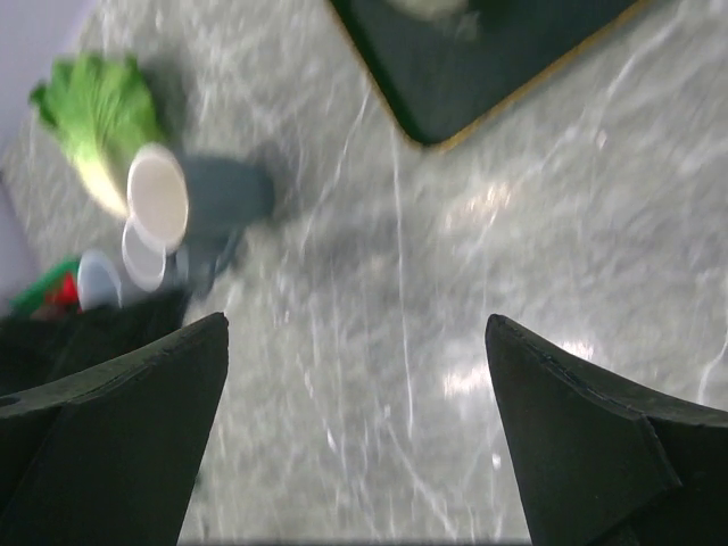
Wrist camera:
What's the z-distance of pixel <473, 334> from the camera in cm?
I'd estimate 36.5 cm.
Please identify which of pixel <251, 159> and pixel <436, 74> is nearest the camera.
It's pixel <436, 74>.
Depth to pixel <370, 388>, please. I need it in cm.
43.3 cm.
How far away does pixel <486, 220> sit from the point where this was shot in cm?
Estimated at 34.3 cm.
